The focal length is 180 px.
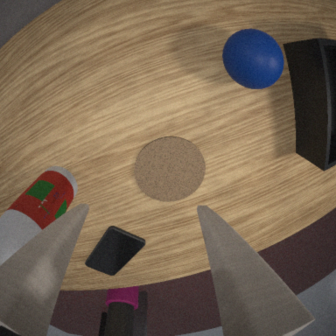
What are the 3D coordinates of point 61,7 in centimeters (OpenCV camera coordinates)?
(-12.5, -19.7, 12.9)

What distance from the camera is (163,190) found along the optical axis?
24.4 centimetres

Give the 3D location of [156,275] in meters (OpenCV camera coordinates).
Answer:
(-0.022, 0.233, 0.343)

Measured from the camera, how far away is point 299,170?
0.844 feet

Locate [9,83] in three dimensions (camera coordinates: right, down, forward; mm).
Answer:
(-214, -117, 159)

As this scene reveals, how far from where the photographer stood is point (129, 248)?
28.5 cm

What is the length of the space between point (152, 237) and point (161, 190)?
98mm

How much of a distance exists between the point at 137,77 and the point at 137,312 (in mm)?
2070

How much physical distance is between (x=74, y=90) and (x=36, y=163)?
0.406ft

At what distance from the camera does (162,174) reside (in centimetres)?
23.3

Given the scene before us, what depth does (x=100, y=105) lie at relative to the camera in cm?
19.2

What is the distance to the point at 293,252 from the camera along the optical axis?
1.69 metres

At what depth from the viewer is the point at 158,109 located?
0.20m

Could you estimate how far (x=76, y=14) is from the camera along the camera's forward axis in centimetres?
13.9

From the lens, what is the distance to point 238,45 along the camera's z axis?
0.427ft

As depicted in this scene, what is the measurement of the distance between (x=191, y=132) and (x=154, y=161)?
0.189ft

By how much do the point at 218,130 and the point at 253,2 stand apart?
18.5 cm

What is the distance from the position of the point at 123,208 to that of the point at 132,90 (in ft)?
0.54
